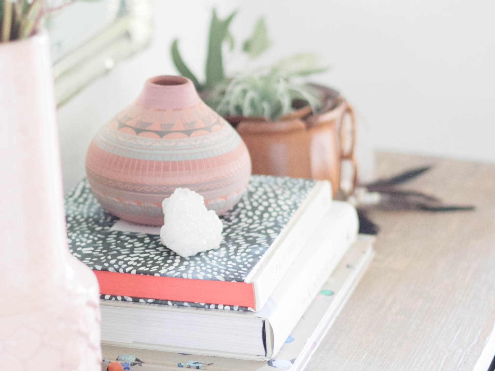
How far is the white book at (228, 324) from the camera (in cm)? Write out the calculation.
Edge pixels: (101, 337), (358, 230)
Physical span ≈ 21.6 cm
Span in the image = √((358 − 101)² + (337 − 230)²) = 278 px
Focal length ≈ 1840 px
Depth = focal length × physical span / span in the image = 1840 × 21.6 / 278 = 143.0 cm
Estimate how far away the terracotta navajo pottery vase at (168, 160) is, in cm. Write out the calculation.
Edge pixels: (85, 162), (250, 162)
Physical span ≈ 13.6 cm
Span in the image = 250 − 85 = 165 px
Depth = focal length × physical span / span in the image = 1840 × 13.6 / 165 = 151.7 cm
